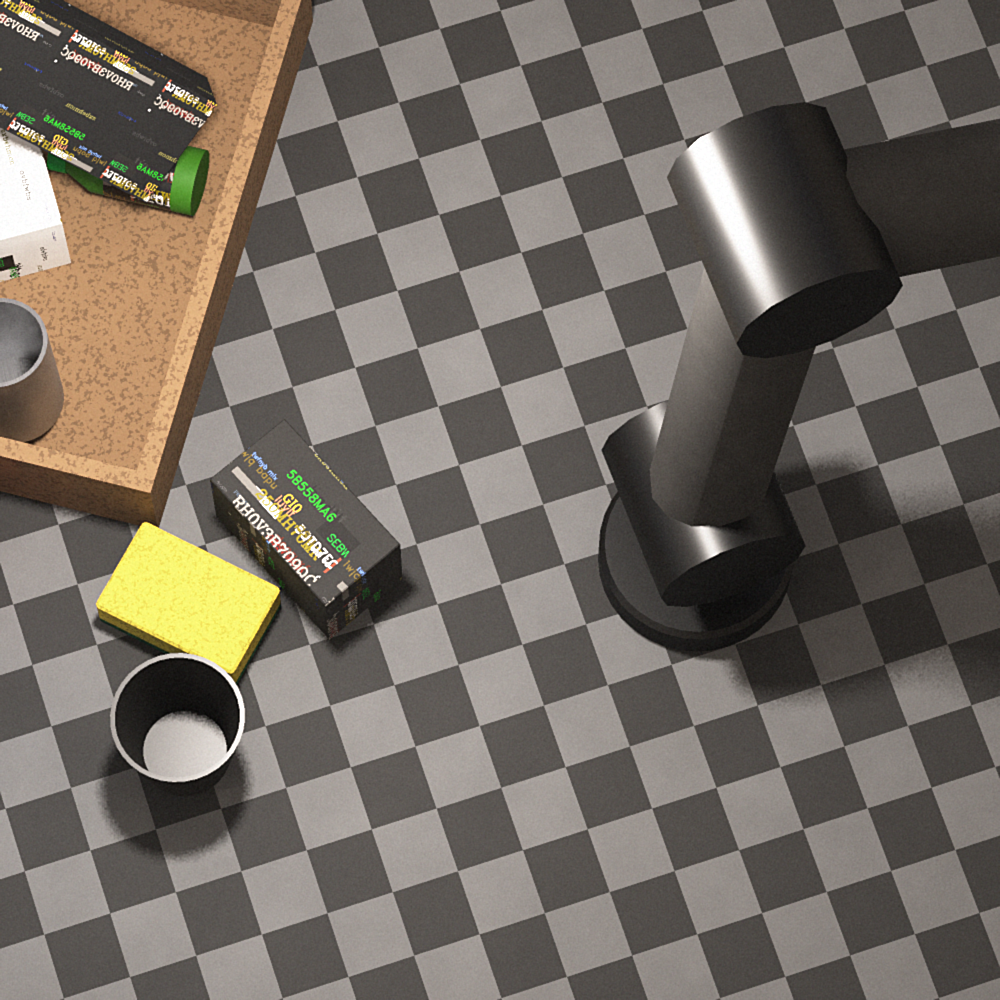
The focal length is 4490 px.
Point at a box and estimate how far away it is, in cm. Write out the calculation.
Position in the image: (307, 528)
Endpoints: (240, 454), (373, 602)
Apparent size = sqrt((373 - 240)^2 + (602 - 454)^2) = 199 px
True size: about 13.6 cm
Distance = focal length * true size / apparent size = 4490 * 13.6 / 199 = 306.9 cm
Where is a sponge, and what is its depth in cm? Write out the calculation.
Position in the image: (188, 601)
Endpoints: (116, 568), (261, 640)
Apparent size = sqrt((261 - 116)^2 + (640 - 568)^2) = 162 px
True size: about 11.0 cm
Distance = focal length * true size / apparent size = 4490 * 11.0 / 162 = 304.9 cm
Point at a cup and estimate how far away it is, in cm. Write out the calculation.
Position in the image: (178, 722)
Endpoints: (147, 779), (207, 659)
Apparent size = sqrt((207 - 147)^2 + (779 - 659)^2) = 134 px
True size: about 9.1 cm
Distance = focal length * true size / apparent size = 4490 * 9.1 / 134 = 304.9 cm
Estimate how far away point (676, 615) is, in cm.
302.7
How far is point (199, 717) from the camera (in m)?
3.04
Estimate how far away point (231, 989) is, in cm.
297.5
